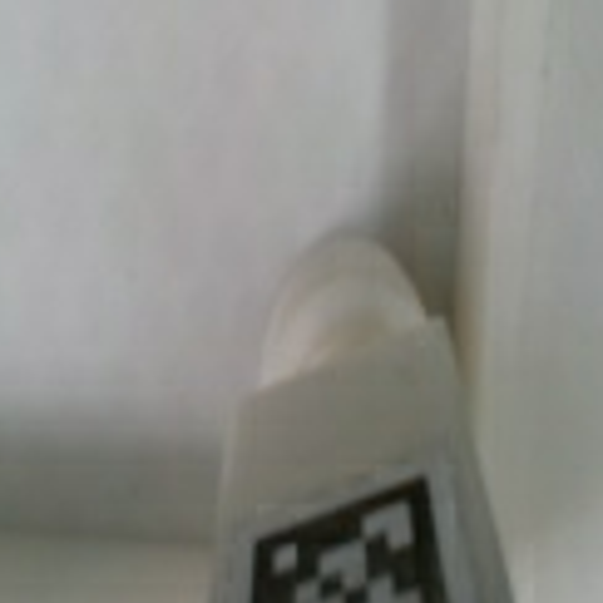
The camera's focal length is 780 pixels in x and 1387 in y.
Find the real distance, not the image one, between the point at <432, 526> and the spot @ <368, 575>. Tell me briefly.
It comes to 0.8 centimeters.
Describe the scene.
A pale object with a rounded end and a black-and-white square-patterned marker reaches up from the bottom of a blurry image. Behind it is a plain light grey surface, with whitish raised edges along the right side and the bottom left.
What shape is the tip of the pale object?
Rounded, like a dome.
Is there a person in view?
No, nobody is visible.
